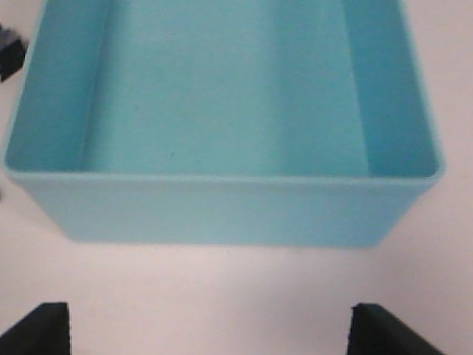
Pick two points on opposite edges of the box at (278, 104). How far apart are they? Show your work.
True size ≈ 23.4 cm
Edge pixels: (16, 104), (426, 104)
Size in the image = 426 - 16 = 410 px
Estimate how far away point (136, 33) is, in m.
0.472
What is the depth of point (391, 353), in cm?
9.3
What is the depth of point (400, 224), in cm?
37.9
